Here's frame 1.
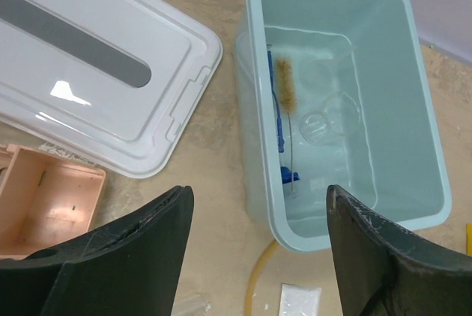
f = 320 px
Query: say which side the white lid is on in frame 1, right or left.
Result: left
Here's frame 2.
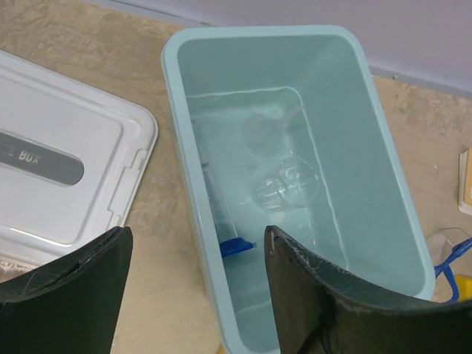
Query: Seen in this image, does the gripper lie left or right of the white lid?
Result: right
